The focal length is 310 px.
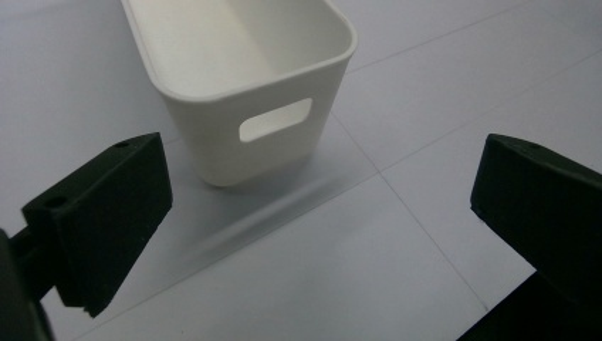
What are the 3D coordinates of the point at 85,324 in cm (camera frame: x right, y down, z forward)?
(-11.3, 8.1, 16.1)

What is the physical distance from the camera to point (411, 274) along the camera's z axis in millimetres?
191

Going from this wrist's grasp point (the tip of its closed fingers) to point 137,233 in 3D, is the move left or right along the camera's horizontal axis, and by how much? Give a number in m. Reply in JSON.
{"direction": "left", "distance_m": 0.045}

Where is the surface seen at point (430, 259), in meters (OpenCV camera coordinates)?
(0.083, 0.057, 0.197)

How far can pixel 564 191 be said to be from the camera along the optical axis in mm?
65

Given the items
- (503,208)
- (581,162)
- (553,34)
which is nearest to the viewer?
(503,208)

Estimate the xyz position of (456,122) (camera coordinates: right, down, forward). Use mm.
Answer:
(129, -40, 256)

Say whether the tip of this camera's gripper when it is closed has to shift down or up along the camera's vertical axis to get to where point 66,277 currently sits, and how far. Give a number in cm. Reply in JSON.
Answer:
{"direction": "down", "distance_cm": 2.5}

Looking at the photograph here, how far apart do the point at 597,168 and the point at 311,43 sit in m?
0.25

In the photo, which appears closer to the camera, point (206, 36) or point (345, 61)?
point (345, 61)

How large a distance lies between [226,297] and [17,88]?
222 millimetres

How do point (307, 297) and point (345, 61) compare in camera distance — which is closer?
point (345, 61)

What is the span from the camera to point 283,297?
0.581 feet

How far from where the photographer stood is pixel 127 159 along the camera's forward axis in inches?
2.81

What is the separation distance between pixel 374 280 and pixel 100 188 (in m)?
0.16

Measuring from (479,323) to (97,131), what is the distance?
0.916ft

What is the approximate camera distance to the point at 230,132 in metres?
0.15

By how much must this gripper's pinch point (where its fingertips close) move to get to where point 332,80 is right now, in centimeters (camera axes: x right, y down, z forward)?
(1.1, -4.0, 4.4)

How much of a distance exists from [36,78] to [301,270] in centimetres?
24.7

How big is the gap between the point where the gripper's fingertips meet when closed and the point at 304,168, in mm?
113

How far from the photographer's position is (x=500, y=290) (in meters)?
0.19

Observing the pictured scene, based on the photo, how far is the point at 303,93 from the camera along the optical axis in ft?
0.49

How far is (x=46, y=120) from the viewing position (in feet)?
0.71

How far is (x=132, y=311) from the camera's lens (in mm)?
166

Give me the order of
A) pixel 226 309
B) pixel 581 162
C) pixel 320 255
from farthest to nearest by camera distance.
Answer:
pixel 581 162 → pixel 320 255 → pixel 226 309

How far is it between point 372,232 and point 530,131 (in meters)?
0.17

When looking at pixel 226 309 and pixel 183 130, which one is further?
pixel 226 309
